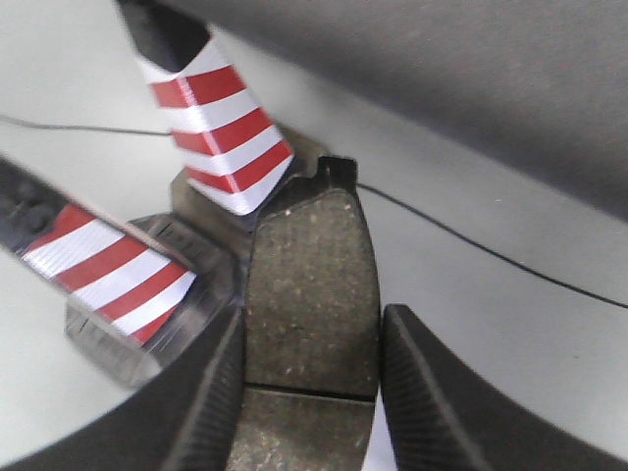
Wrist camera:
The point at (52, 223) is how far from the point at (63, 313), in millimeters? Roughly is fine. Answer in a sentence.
The direct distance between the point at (63, 313) and the point at (52, 223) works out to 644 millimeters.

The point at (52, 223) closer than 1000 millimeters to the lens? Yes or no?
yes

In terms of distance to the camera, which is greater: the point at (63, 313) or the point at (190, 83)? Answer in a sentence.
Of the two, the point at (63, 313) and the point at (190, 83), the farther is the point at (63, 313).

